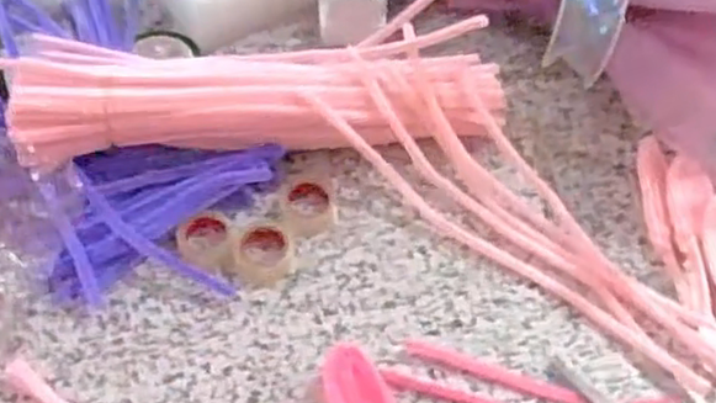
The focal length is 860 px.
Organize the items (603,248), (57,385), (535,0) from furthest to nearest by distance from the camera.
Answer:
(535,0) > (603,248) > (57,385)

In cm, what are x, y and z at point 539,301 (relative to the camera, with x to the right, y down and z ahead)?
(10.7, 5.8, 50.2)

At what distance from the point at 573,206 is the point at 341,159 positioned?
0.153 m

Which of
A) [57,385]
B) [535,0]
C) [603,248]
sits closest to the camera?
[57,385]

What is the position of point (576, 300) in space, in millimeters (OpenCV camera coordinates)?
(128, 58, 502)

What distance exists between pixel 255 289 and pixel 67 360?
0.108 meters

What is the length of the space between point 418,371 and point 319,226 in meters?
0.111

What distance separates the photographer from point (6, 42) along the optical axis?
0.540m

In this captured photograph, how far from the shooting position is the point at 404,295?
503 mm

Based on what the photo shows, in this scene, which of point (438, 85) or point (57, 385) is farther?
point (438, 85)

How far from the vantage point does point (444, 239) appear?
20.67 inches

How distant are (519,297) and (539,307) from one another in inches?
0.50

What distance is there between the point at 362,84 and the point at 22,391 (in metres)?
0.258

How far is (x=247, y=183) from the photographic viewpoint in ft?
1.725

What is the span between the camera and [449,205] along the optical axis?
0.533 m

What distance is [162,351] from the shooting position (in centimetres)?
47.8

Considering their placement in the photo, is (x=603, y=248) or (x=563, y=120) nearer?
(x=603, y=248)

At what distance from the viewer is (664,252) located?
0.518 metres

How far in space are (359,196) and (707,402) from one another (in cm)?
23.3

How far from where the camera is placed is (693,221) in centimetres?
52.1

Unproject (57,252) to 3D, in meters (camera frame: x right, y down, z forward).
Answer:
(-0.172, 0.029, 0.499)

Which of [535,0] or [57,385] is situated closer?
[57,385]

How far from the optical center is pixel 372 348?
0.481 metres
